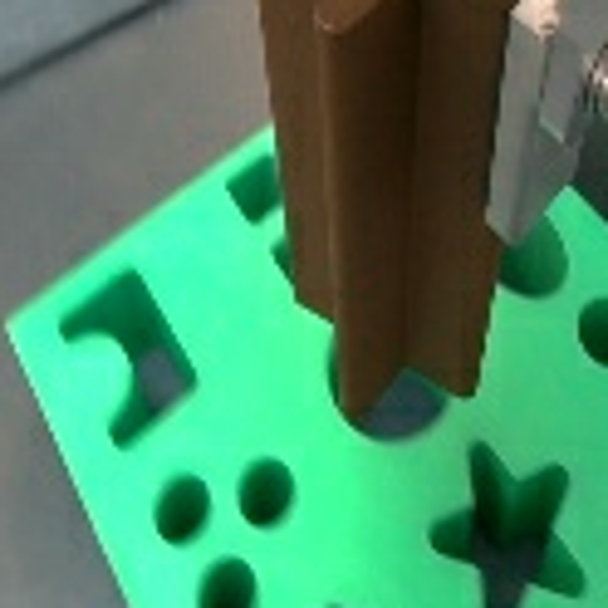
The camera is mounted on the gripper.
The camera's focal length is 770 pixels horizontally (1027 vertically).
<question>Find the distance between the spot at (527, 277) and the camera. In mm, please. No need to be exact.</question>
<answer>365 mm.</answer>
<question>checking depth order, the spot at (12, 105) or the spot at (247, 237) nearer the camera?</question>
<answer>The spot at (247, 237).</answer>
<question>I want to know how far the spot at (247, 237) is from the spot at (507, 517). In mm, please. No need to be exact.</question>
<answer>144 mm.</answer>
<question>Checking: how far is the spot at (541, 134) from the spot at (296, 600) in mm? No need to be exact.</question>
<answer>189 mm.</answer>
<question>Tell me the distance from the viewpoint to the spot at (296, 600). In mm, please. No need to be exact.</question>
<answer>273 mm.</answer>
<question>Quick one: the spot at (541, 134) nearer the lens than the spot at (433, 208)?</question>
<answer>Yep.</answer>
